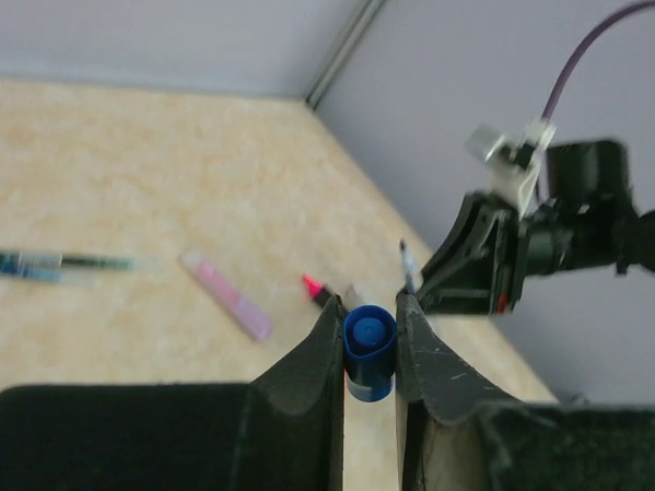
How far would I have to move to get from point (429, 208) to point (394, 189) in a straight line?
1. 1.5 inches 2. 12.6 inches 3. 3.1 inches 4. 6.2 inches
Answer: 3.
Need depth of the blue cap at (370, 349) from the camera.
1. 4.8 inches 2. 12.0 inches 3. 3.1 inches 4. 7.6 inches
Answer: 1.
What's the depth of point (313, 48) in this frame?
1. 7.6 inches 2. 15.9 inches 3. 33.3 inches 4. 69.5 inches
Answer: 3.
Find the real distance, not the image one, between point (195, 154) and the blue cap at (370, 349).
1. 11.7 inches 2. 40.7 inches 3. 21.8 inches 4. 75.8 inches
Answer: 3.
what is distance of point (394, 189) to the camera
1. 22.0 inches 2. 54.5 inches 3. 34.6 inches
Answer: 3.
Can you measure point (313, 48) to point (538, 144)?
1. 49.0 inches 2. 10.6 inches 3. 22.8 inches
Answer: 3.
I'm trying to tell which is farther from the camera, point (214, 267) or point (195, 154).
1. point (214, 267) 2. point (195, 154)
Answer: 2.
